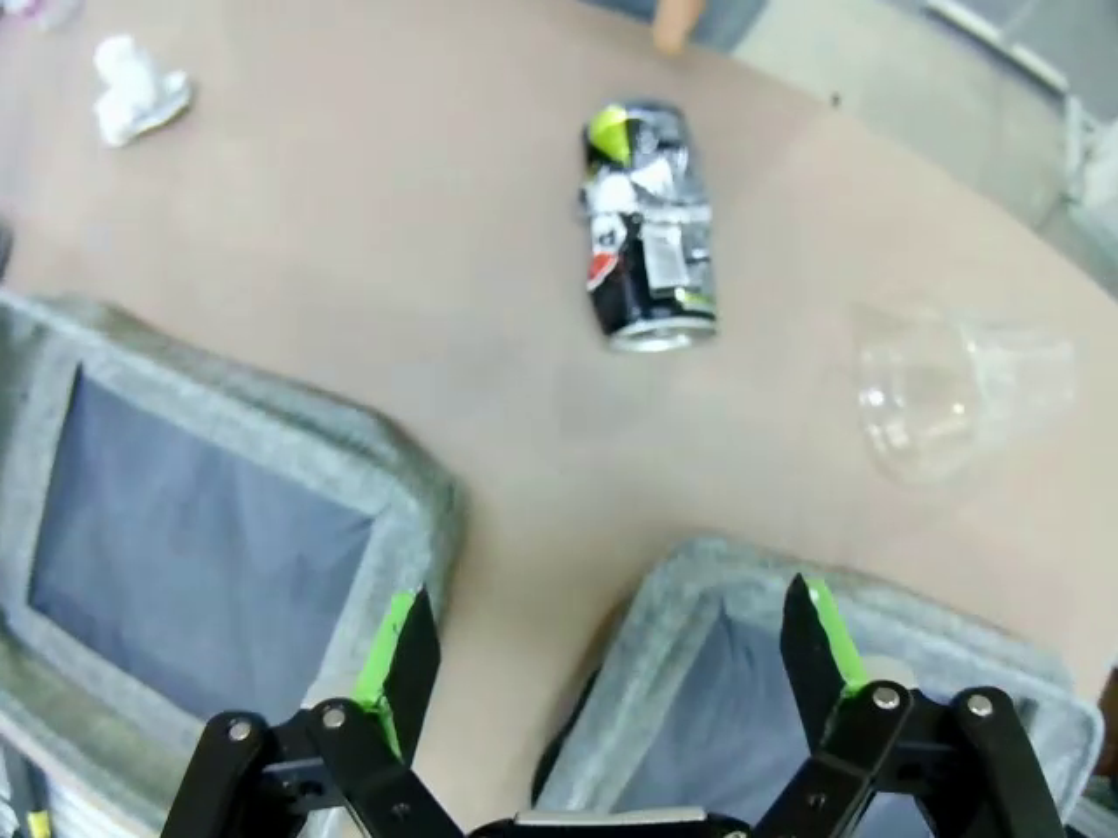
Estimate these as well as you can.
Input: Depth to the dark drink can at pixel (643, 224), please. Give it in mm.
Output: 266 mm
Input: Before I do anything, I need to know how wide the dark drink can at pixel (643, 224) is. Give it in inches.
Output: 2.1 in
